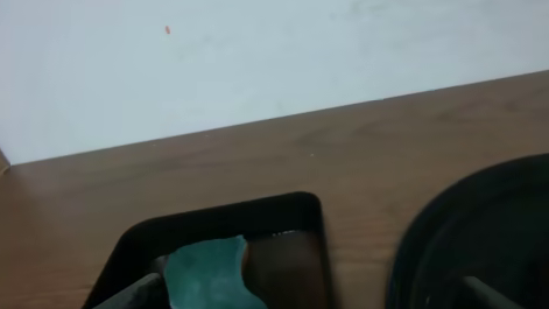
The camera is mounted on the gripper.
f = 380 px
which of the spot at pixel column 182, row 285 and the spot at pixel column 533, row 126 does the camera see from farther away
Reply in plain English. The spot at pixel column 533, row 126 is further.
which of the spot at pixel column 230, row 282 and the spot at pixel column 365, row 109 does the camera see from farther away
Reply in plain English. The spot at pixel column 365, row 109 is further.
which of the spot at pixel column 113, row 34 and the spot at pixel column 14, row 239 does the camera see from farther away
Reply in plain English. The spot at pixel column 113, row 34 is further.
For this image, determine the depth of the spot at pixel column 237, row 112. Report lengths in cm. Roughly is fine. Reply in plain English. 61 cm or so.
